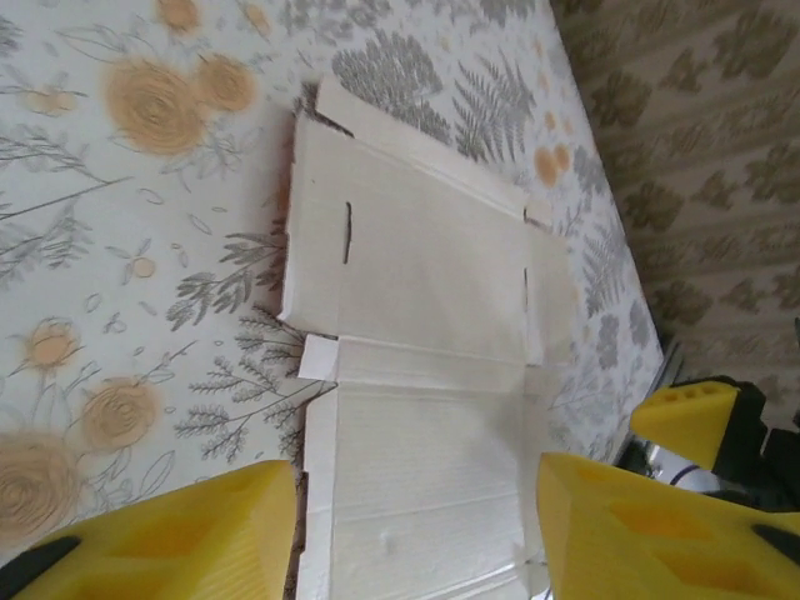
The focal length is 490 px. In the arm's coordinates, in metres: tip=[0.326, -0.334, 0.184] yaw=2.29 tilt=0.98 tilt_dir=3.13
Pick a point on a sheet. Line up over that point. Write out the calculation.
Sheet: pixel (425, 313)
Where the gripper would land: (147, 442)
Gap right in the picture ≈ 0.173 m
Gap up in the picture ≈ 0.077 m
Picture right, in the arm's axes = (cos(yaw), sin(yaw)) = (cos(2.29), sin(2.29)) = (-0.659, 0.752)
Picture up, in the arm's axes = (-sin(yaw), cos(yaw)) = (-0.752, -0.659)
Move = gap right * picture right + gap up * picture up = 0.173 * (-0.659, 0.752) + 0.077 * (-0.752, -0.659) = (-0.172, 0.079) m
Target = tip + move = (0.326, -0.334) + (-0.172, 0.079) = (0.154, -0.255) m
Distance to move = sqrt((-0.172)^2 + 0.079^2) = 0.189 m
Lined up to begin with (within 0.02 m)? 0.189 >= 0.02, so no
